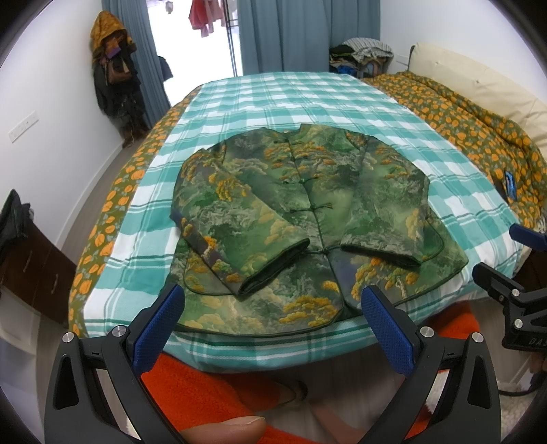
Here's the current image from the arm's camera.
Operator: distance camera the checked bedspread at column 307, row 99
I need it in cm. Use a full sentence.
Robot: Seen from the camera, the checked bedspread at column 307, row 99 lies at a depth of 91.2 cm.
